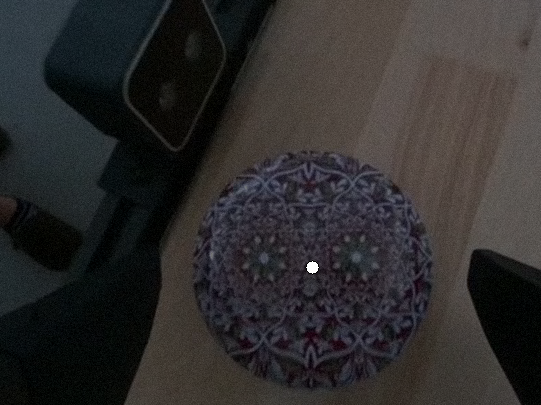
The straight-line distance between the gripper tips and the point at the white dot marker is 0.2 centimetres.
